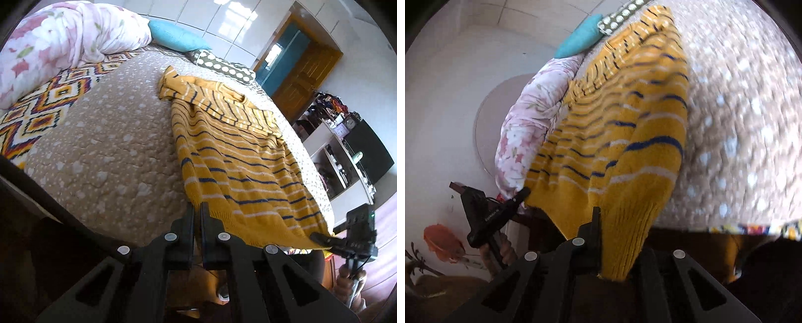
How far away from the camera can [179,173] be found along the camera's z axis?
0.716 feet

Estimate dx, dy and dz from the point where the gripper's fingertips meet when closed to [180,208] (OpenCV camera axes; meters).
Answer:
(-0.023, 0.019, 0.058)

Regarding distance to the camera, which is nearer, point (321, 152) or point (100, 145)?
point (100, 145)

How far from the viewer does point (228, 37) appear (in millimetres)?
1553

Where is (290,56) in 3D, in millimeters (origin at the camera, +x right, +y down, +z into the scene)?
(1897, -2272, 2109)

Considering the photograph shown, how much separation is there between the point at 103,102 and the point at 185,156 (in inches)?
9.10

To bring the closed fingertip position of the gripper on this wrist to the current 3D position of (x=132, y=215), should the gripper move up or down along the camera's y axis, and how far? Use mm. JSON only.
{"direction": "down", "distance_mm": 22}

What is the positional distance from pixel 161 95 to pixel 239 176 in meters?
0.26

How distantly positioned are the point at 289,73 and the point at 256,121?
3.26 meters

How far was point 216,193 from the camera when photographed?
166mm

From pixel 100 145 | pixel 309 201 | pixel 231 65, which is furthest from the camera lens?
pixel 231 65

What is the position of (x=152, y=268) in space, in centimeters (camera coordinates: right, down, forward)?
(-2.0, 4.5, 5.3)

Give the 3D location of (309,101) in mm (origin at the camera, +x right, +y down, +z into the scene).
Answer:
(1880, -1096, 1911)

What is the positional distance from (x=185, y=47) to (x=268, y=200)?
891 mm

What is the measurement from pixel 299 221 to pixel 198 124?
0.912 ft

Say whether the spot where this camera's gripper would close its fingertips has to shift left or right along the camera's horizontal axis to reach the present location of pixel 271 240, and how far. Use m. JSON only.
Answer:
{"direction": "right", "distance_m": 0.094}

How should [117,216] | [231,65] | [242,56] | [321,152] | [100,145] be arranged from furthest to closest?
[242,56] → [321,152] → [231,65] → [100,145] → [117,216]

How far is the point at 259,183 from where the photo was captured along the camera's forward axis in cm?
26.5

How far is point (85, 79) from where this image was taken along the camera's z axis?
28.6cm

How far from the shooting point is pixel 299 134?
6.645 feet

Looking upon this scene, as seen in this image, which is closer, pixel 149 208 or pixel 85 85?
pixel 149 208

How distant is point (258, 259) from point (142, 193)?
0.15m

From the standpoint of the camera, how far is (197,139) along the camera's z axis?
10.02 inches

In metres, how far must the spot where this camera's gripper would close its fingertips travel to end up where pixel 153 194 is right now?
0.08

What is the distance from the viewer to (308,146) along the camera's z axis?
61.53 inches

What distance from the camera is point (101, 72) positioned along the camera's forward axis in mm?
342

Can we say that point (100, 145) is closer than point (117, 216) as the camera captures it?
No
